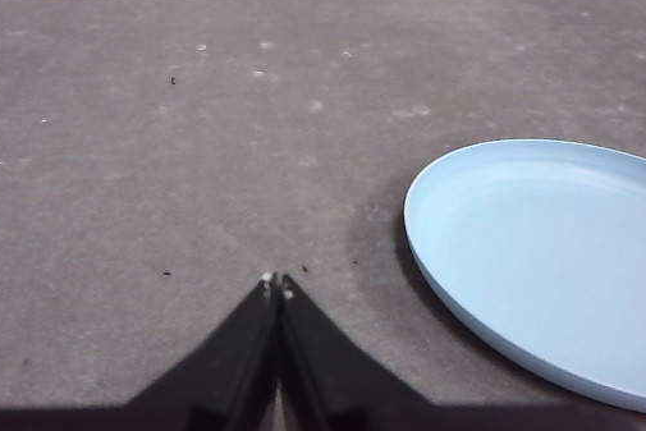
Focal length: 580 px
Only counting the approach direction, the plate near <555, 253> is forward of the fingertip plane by 17.1 centimetres.
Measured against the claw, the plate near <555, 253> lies right.
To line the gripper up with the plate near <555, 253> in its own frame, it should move 15.3 centimetres right and 8.0 centimetres down.
